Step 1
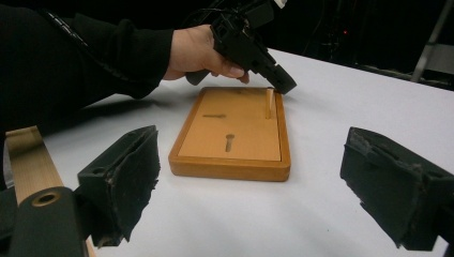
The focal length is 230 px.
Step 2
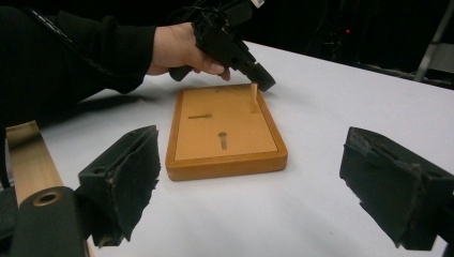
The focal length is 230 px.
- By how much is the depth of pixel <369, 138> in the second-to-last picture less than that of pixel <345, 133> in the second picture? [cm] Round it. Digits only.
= 20
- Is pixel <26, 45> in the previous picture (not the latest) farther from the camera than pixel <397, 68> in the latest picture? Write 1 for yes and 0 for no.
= 0
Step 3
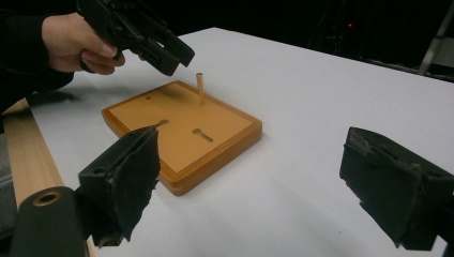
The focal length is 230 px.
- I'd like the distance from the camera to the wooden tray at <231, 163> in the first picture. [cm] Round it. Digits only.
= 23
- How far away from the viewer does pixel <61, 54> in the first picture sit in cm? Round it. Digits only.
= 26
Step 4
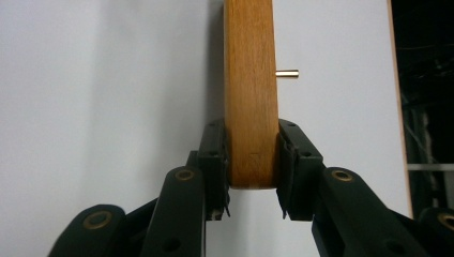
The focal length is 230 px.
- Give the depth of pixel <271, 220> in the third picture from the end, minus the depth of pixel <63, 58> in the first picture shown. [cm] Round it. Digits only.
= -7
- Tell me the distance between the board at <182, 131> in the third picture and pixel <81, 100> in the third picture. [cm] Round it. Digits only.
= 22
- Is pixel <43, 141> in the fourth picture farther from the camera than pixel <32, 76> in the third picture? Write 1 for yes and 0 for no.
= 0
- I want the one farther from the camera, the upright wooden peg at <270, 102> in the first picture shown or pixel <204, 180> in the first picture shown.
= upright wooden peg at <270, 102> in the first picture shown
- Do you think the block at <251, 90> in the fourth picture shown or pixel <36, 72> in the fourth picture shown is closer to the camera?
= block at <251, 90> in the fourth picture shown
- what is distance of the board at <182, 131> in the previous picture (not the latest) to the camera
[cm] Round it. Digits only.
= 25
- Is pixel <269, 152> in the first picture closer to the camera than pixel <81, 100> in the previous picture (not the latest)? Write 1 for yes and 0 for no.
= 1
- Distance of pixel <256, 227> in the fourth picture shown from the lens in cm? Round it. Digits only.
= 21
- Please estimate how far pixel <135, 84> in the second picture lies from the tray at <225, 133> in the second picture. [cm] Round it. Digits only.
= 17
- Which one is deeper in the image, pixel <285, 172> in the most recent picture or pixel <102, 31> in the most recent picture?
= pixel <102, 31> in the most recent picture
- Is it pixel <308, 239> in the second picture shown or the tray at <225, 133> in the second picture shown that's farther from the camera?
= tray at <225, 133> in the second picture shown
